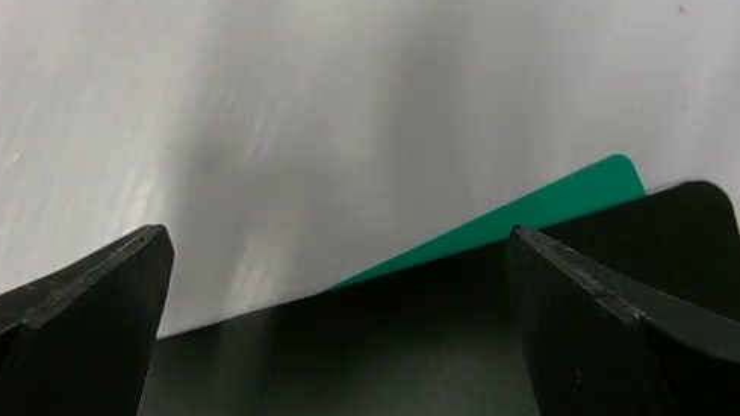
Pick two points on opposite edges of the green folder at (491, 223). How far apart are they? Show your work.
Real size ~ 8.3 cm
Endpoints: (372, 266), (636, 172)
Apparent size = sqrt((636 - 372)**2 + (266 - 172)**2) = 280 px
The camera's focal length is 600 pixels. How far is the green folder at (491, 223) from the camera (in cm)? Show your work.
Distance from the camera = focal length * real size / apparent size = 600 * 8.3 / 280 = 17.8 cm
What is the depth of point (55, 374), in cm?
9.3
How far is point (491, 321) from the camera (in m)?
0.18
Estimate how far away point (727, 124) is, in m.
0.18
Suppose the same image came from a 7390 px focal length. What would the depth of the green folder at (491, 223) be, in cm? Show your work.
Distance from the camera = focal length * real size / apparent size = 7390 * 8.3 / 280 = 219.1 cm
